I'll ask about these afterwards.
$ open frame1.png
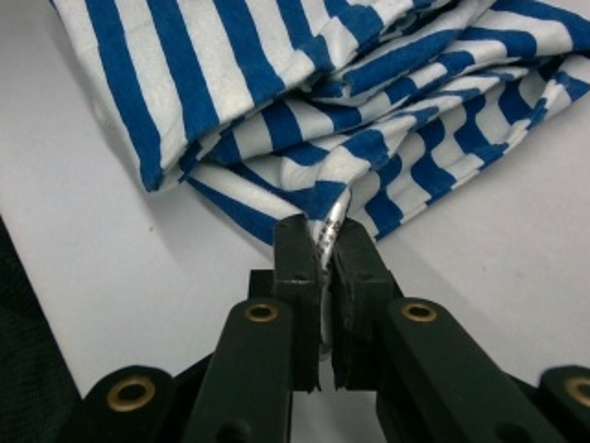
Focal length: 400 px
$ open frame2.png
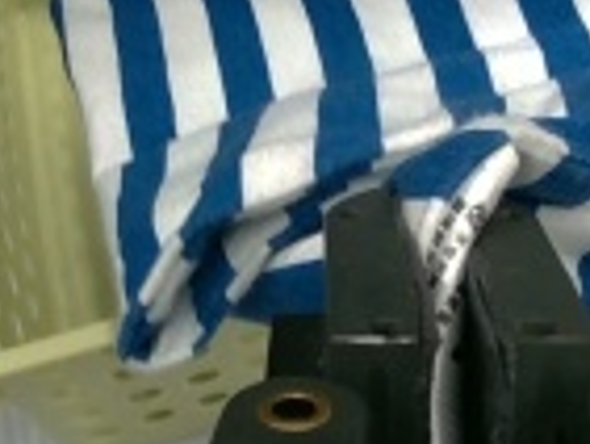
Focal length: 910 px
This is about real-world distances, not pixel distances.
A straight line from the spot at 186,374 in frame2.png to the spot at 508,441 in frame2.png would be 154 millimetres long.
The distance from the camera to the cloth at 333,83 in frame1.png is 126 millimetres.
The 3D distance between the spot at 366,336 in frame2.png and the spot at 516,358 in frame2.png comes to 12 millimetres.
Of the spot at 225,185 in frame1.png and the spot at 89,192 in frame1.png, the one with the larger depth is the spot at 89,192 in frame1.png.
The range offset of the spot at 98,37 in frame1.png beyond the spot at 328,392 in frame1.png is 34 millimetres.
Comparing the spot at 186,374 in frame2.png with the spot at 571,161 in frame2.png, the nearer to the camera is the spot at 571,161 in frame2.png.
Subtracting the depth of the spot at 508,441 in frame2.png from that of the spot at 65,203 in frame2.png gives 237 millimetres.
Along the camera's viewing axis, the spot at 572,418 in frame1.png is 54 millimetres out.
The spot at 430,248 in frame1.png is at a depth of 130 millimetres.
